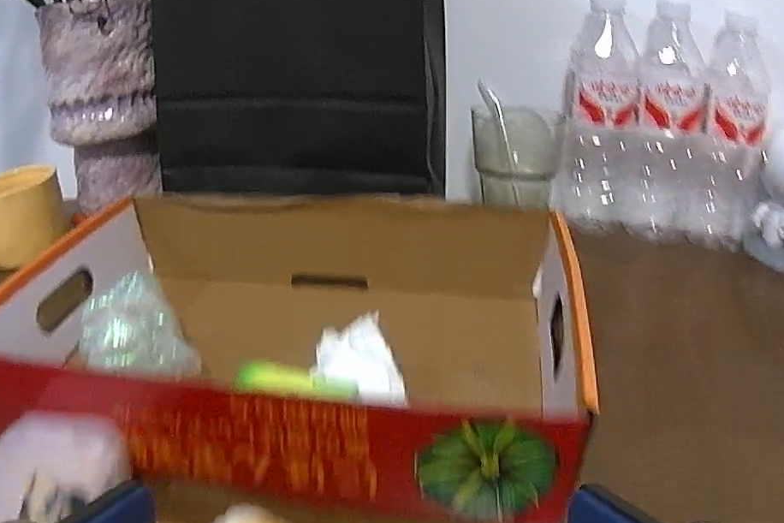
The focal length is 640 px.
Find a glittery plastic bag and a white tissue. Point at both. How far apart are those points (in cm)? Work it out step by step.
Glittery plastic bag: pixel (131, 332), depth ≈ 34.6 cm
White tissue: pixel (354, 355), depth ≈ 32.2 cm
Gap across the image ≈ 12.9 cm
Depth gap = 34.6 - 32.2 = 2.4 cm
Straight-line distance = √(gap across the image² + depth gap²) = √(12.9² + 2.4²) = 13.1 cm
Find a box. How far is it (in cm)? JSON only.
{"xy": [478, 297], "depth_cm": 46.5}
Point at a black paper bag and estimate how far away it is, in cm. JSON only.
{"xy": [298, 11], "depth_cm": 47.5}
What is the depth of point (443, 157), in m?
0.588
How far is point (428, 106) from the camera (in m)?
0.484
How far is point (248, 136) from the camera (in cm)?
54.1
